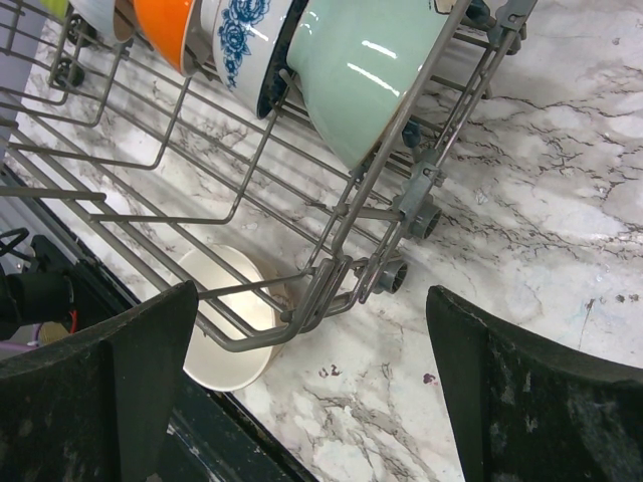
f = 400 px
**what is distance of pixel (375, 114) to the camera
a) 18.7 centimetres
b) 40.3 centimetres**
a

**What's the range from the camera to pixel (446, 239)?
a) 46.8 centimetres
b) 29.3 centimetres
c) 18.4 centimetres**
b

**What's the straight distance from pixel (446, 239) over to pixel (495, 260)?
a) 6.4 centimetres
b) 3.7 centimetres
c) 11.0 centimetres**
b

**Range to pixel (66, 118)?
a) 104.2 centimetres
b) 479.5 centimetres
c) 48.5 centimetres
d) 223.5 centimetres**
c

**Which is further off, pixel (495, 260) or pixel (484, 458)?
a) pixel (484, 458)
b) pixel (495, 260)**
b

**Measure pixel (376, 431) to pixel (515, 271), straight line.
a) 11.4 centimetres
b) 16.8 centimetres
c) 24.7 centimetres**
b

**Let me know whether pixel (515, 271) is farther from the camera than 10 centimetres.
a) Yes
b) No**
a

